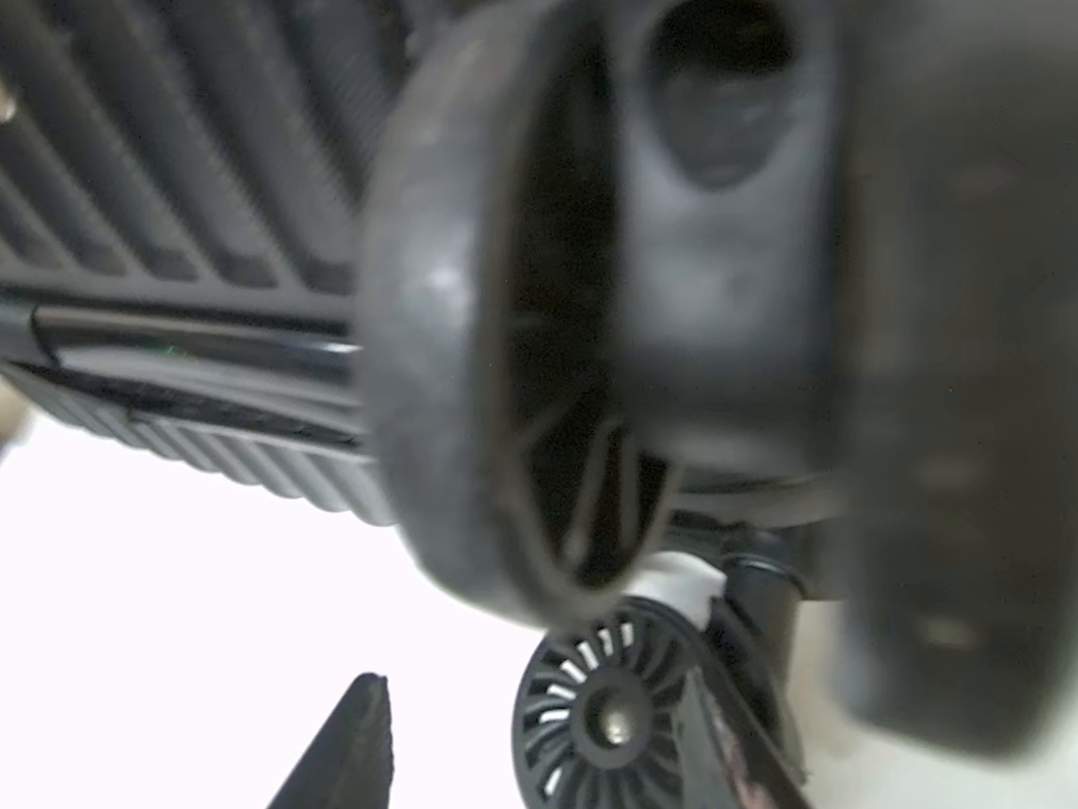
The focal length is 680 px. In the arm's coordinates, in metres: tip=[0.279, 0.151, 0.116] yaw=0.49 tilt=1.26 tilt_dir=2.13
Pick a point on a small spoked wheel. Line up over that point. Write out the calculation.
Small spoked wheel: pixel (603, 737)
Spot straight below the gripper: (547, 723)
Error right in the image ≈ -0.001 m
Error up in the image ≈ 0.020 m (measured parallel to the ground, though from here the point appears below the landing spot)
Image right, in the arm's axes = (cos(yaw), sin(yaw)) = (cos(0.49), sin(0.49)) = (0.882, 0.471)
Image up, in the arm's axes = (-sin(yaw), cos(yaw)) = (-0.471, 0.882)
Move = error right × image right + error up × image up = -0.001 × (0.882, 0.471) + 0.020 × (-0.471, 0.882) = (-0.010, 0.017) m
Target = tip + move = (0.279, 0.151) + (-0.010, 0.017) = (0.269, 0.168) m
Distance to move = √((-0.010)² + 0.017²) = 0.01972 m
Lined up before the move (within 0.02 m)? 0.01972 < 0.02, so yes
